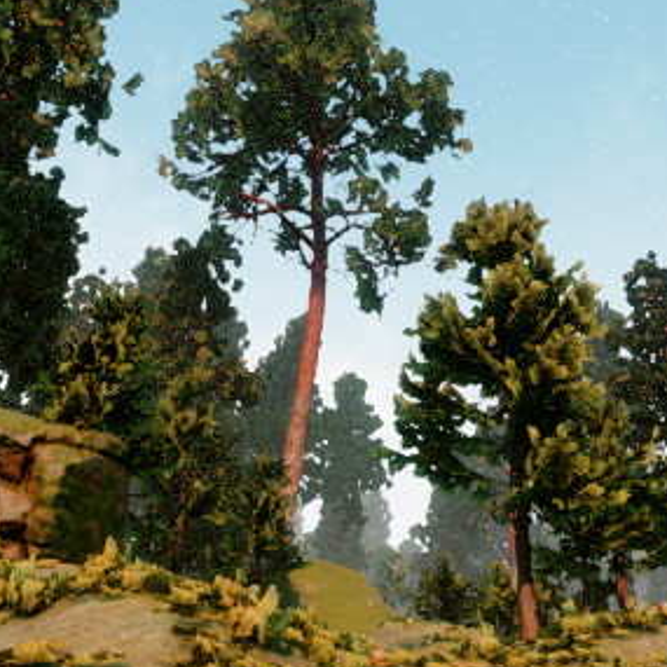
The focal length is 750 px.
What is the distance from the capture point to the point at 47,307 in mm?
39211

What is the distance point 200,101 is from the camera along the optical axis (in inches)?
1932

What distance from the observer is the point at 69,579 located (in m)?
8.92

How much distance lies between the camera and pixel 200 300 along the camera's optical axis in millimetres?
56682

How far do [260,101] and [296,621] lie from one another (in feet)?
162

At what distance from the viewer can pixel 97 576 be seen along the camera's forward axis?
29.0 feet

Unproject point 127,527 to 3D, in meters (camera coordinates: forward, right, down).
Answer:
(42.15, -11.33, 10.40)

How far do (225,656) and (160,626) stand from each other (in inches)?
29.7

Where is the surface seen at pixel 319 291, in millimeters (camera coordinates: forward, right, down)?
(52230, -1006, -3214)

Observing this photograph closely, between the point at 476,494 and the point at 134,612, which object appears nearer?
the point at 134,612

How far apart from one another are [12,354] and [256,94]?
25367 mm

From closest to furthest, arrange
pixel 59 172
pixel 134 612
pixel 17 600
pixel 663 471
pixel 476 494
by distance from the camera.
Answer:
1. pixel 134 612
2. pixel 17 600
3. pixel 663 471
4. pixel 476 494
5. pixel 59 172

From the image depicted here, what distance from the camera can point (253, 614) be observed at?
7.85 metres

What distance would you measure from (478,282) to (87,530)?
38.5 ft

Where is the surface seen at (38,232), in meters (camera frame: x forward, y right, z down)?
(36.78, -14.67, -5.18)

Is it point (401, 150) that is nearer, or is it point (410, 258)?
point (410, 258)

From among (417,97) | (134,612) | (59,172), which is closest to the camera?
(134,612)

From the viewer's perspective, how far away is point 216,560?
3682cm

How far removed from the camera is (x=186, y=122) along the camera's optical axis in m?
52.8

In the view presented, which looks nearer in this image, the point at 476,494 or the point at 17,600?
the point at 17,600

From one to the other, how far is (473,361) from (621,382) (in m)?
38.4

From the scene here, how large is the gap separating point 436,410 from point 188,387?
105 feet

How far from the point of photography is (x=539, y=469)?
14.3 metres
